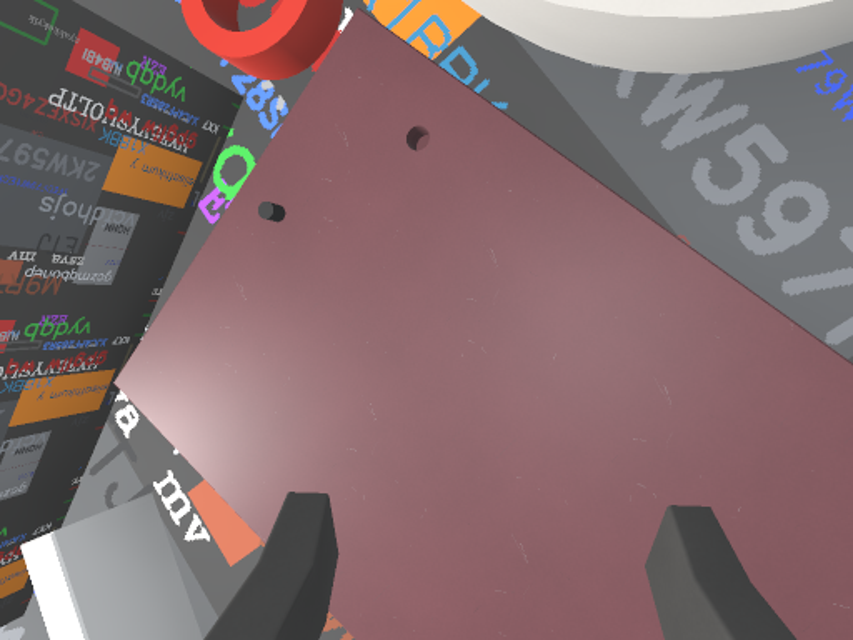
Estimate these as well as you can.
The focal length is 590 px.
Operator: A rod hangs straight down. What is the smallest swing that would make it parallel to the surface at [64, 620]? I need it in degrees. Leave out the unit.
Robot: 90
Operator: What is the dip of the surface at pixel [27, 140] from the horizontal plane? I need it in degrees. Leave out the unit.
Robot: 90
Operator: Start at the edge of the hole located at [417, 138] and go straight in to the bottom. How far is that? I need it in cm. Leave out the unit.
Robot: 0.9
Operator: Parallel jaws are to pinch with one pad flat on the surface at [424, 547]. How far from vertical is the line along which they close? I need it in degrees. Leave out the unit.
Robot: 0
